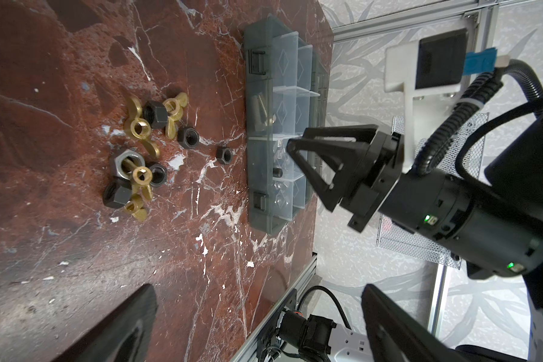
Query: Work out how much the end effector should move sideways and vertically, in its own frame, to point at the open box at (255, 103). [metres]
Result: Left 0.006 metres, up 0.048 metres
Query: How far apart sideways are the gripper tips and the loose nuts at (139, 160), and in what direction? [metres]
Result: Left 0.106 metres
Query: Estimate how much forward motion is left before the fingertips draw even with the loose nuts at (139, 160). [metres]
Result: 0.105 metres
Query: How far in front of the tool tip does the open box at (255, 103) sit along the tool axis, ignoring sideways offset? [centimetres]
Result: 25.2 centimetres
